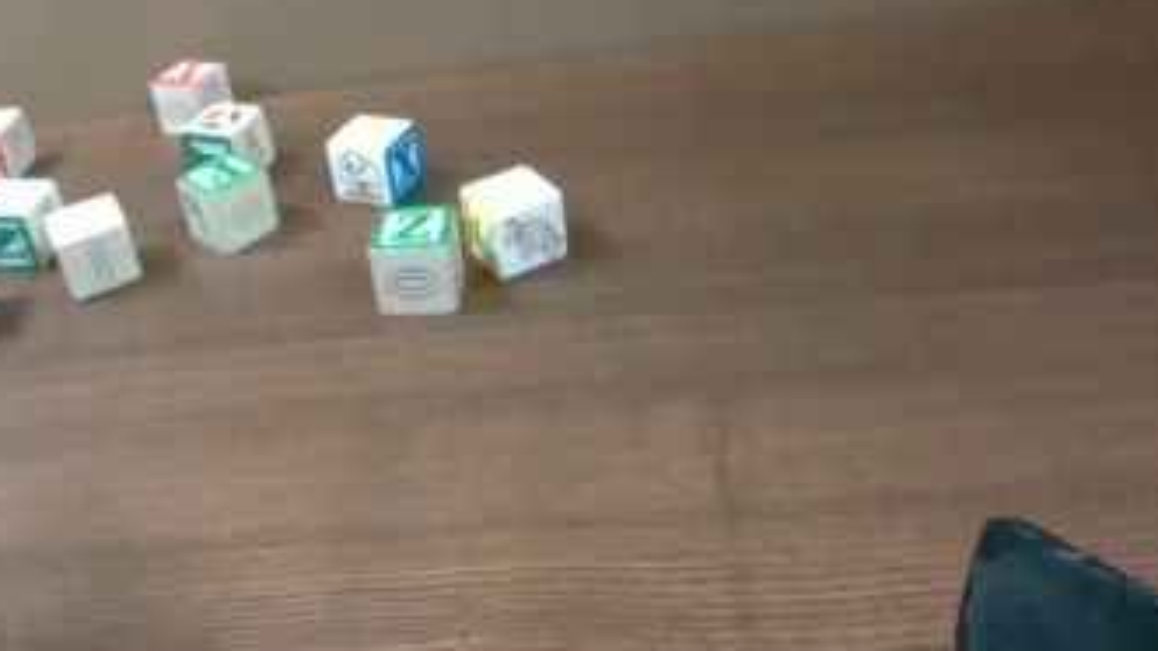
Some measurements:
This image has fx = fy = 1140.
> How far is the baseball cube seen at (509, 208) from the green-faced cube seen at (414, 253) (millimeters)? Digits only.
42
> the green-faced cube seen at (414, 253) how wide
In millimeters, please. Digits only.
34
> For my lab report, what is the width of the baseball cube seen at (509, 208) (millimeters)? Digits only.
38
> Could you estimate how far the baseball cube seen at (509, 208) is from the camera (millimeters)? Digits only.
437
